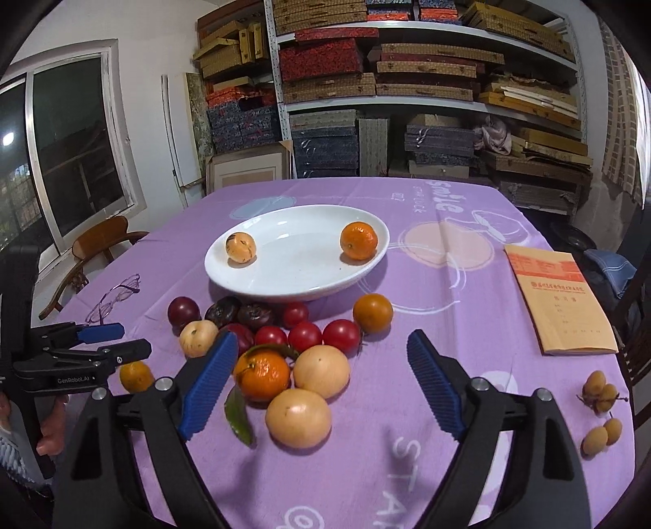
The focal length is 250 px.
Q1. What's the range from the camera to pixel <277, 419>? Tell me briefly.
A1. The depth at pixel <277, 419> is 14.3 centimeters.

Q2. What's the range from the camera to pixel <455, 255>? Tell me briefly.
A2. The depth at pixel <455, 255> is 32.9 centimeters.

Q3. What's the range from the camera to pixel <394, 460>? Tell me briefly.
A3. The depth at pixel <394, 460> is 13.4 centimeters.

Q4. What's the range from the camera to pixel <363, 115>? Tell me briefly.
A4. The depth at pixel <363, 115> is 127.1 centimeters.

